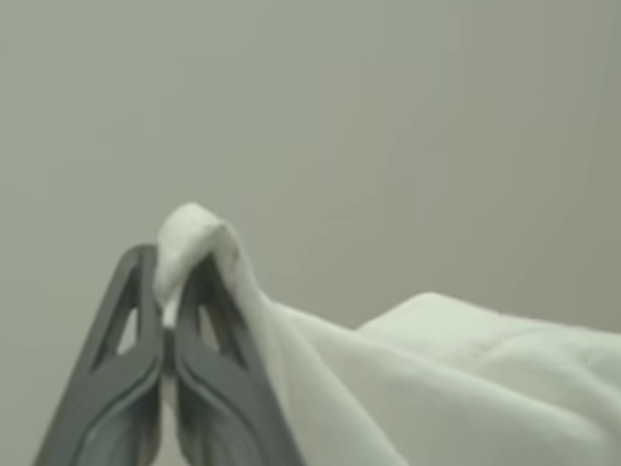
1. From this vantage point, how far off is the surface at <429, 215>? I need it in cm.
Its depth is about 41.5 centimeters.
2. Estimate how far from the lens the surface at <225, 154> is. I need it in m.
The depth is 0.385 meters.
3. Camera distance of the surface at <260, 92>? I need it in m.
Roughly 0.392 meters from the viewpoint.
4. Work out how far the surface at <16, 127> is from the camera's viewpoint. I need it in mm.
I'd say 319 millimeters.
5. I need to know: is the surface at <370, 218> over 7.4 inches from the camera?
Yes.
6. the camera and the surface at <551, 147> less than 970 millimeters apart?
Yes.
